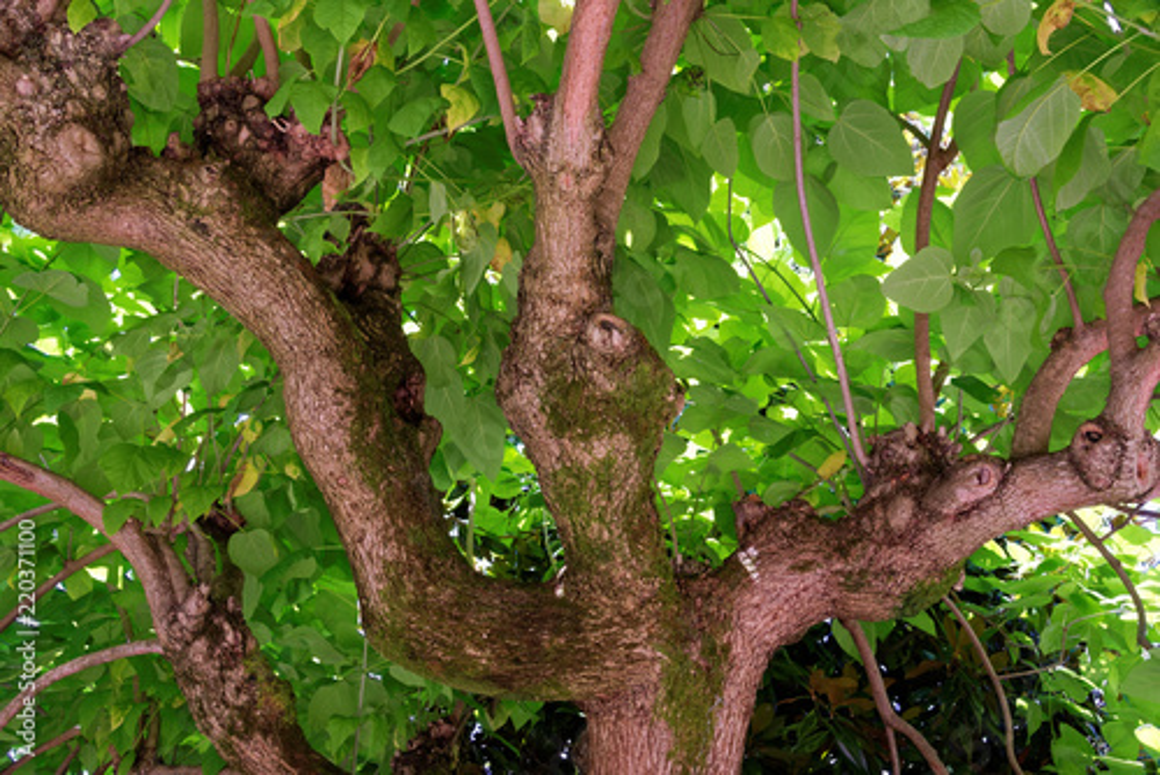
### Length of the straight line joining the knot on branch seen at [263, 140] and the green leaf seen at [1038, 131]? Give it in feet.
4.2ft

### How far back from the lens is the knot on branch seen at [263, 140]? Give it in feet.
8.4ft

